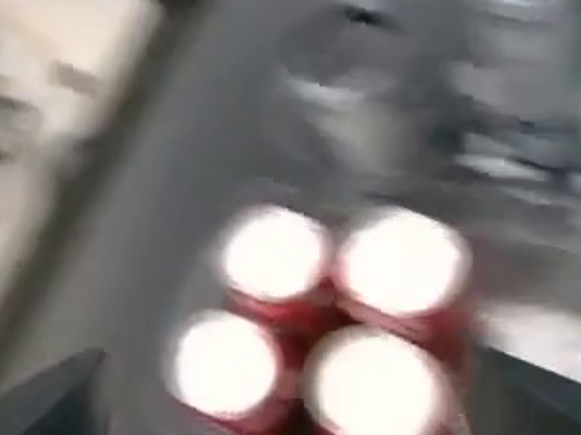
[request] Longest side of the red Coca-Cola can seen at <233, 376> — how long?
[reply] 79 millimetres
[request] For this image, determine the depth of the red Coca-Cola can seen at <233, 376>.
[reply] 321 millimetres
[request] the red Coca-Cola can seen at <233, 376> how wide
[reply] 57 millimetres
